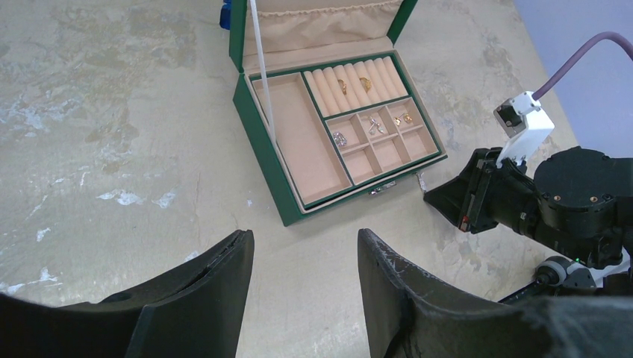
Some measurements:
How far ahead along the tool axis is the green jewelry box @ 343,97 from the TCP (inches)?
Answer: 10.2
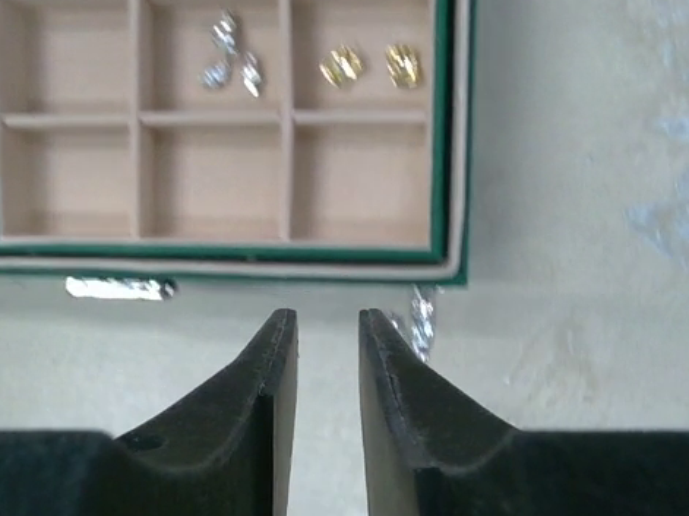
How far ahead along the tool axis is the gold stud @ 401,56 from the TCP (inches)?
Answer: 3.9
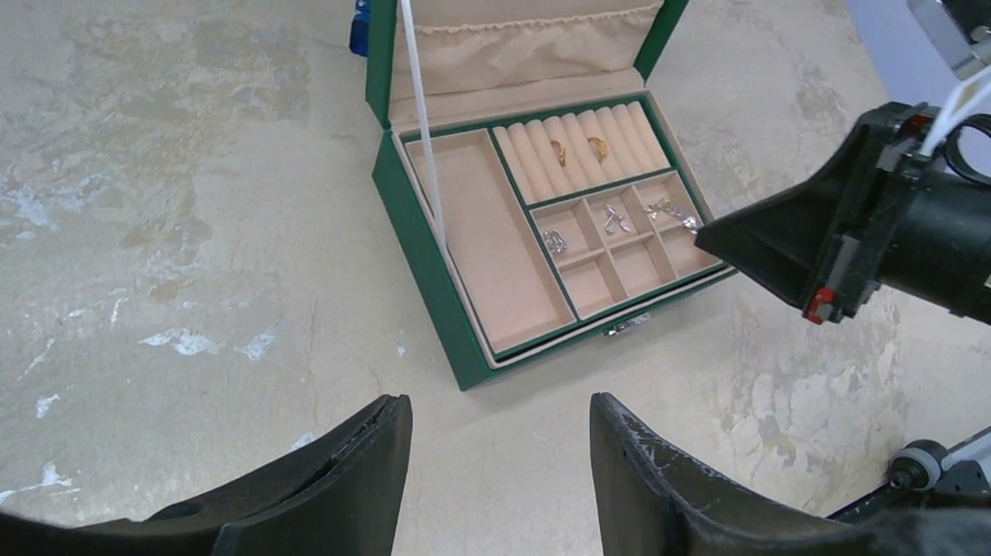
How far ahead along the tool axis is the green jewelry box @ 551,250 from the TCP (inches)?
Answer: 8.3
